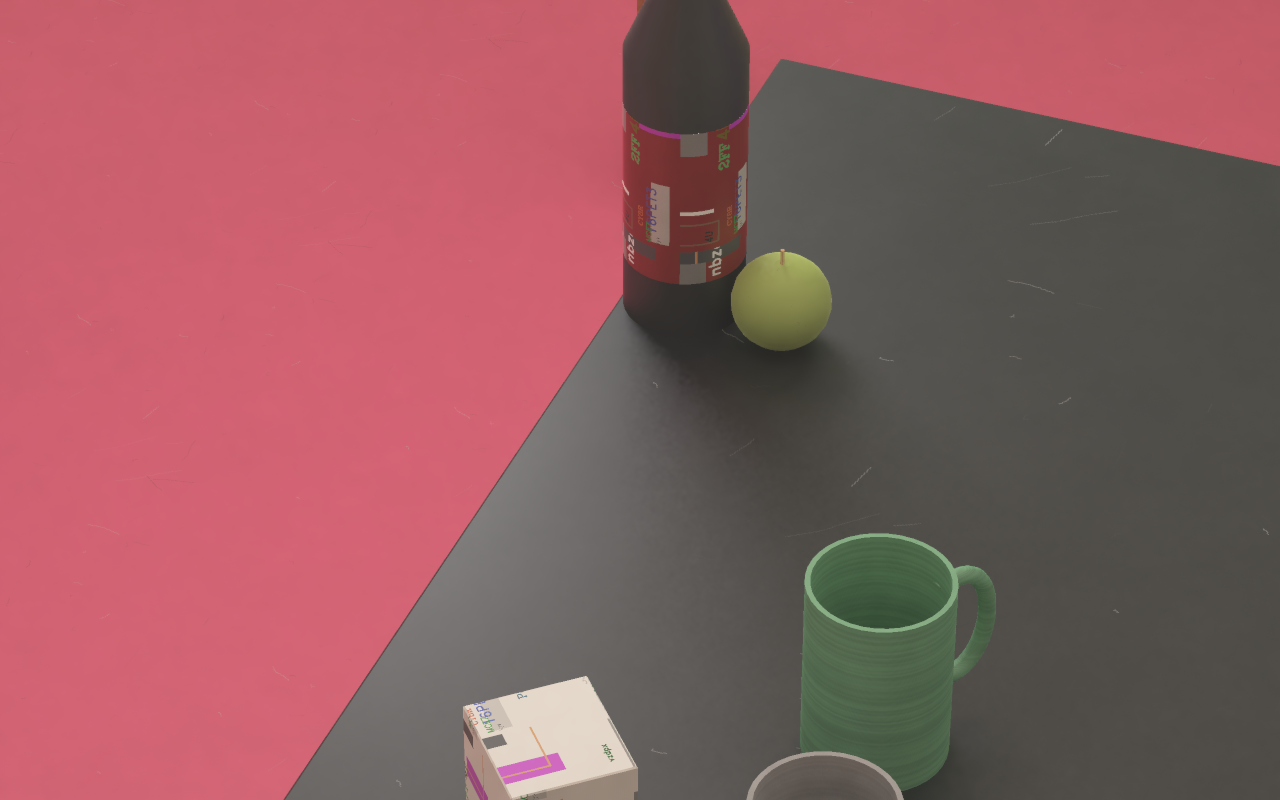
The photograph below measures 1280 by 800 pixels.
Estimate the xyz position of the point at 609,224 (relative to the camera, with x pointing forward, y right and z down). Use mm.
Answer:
(4172, -29, -168)

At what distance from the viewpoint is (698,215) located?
103.10 inches

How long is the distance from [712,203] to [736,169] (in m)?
0.025

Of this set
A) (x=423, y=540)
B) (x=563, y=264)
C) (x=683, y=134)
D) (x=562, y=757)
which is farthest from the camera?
(x=563, y=264)

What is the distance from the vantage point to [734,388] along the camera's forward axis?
2633 millimetres

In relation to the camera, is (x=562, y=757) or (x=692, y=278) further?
(x=692, y=278)

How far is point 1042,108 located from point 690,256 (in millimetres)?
1744

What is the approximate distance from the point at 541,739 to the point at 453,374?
5.929 ft

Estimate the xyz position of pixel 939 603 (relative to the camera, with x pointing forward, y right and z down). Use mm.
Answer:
(2345, 161, 109)

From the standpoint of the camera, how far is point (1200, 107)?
4330 mm

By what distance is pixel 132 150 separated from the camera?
14.012ft

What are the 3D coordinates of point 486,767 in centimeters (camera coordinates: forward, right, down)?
(219.4, -7.7, 18.5)

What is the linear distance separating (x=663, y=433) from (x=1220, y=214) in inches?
16.57

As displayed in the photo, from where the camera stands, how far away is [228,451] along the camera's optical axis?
3.897m

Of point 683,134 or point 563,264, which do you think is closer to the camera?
point 683,134

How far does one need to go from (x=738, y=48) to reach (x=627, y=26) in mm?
1884

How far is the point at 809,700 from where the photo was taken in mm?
2341

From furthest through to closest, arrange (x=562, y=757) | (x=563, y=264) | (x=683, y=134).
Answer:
(x=563, y=264)
(x=683, y=134)
(x=562, y=757)

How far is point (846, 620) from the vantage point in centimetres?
237.3

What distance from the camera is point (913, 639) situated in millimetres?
2287

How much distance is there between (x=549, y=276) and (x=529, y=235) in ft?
0.227

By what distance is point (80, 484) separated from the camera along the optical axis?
385.9 cm

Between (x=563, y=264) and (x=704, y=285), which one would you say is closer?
(x=704, y=285)
